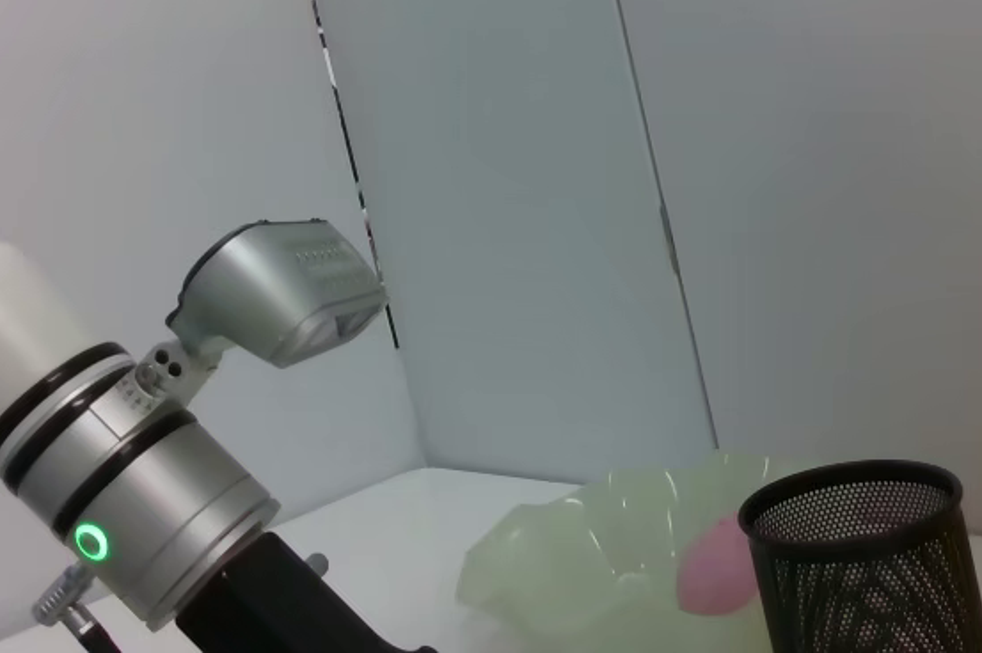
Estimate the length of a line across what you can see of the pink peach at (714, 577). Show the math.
Physical size ≈ 4.0 cm
Edge pixels: (704, 534), (723, 615)
Size in pixels = √((723 − 704)² + (615 − 534)²) = 83 px
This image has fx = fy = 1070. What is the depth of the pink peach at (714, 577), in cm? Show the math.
Distance = focal length × physical size ÷ size in pixels = 1070 × 4.0 ÷ 83 = 51.6 cm
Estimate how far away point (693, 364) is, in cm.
74.3
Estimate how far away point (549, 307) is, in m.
0.848
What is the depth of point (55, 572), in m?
0.844
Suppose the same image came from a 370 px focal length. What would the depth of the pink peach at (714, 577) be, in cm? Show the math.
Distance = focal length × physical size ÷ size in pixels = 370 × 4.0 ÷ 83 = 17.8 cm
